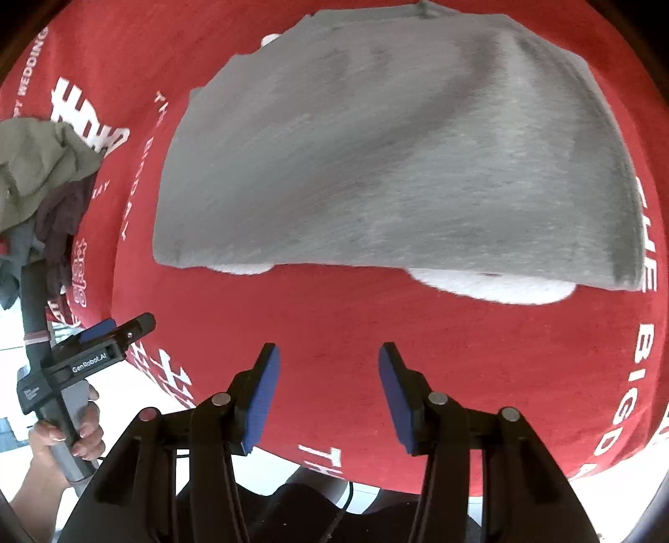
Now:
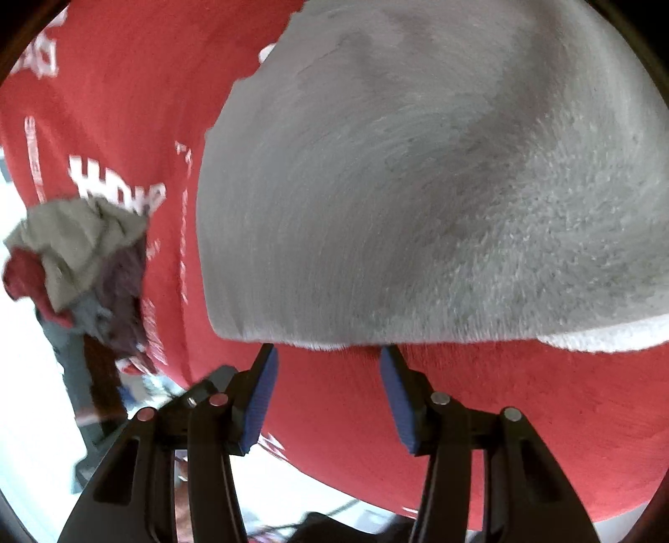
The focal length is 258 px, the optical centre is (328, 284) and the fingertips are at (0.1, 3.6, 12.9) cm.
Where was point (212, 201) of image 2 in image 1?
[182, 150]
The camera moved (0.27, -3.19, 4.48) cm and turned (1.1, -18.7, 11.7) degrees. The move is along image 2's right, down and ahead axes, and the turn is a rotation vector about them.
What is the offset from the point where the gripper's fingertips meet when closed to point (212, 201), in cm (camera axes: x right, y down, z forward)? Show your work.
Same point in image 1: (182, 150)
Lens distortion: too large to triangulate
Depth by eye ≈ 18.4 cm
Right of the camera ≈ -9.3 cm
Down from the camera ≈ -6.7 cm
Offset = (right, down, depth) − fingertips = (-9.3, -6.7, 18.4) − (0.1, 3.6, 12.9) = (-9.4, -10.3, 5.5) cm
Between the fingers? no
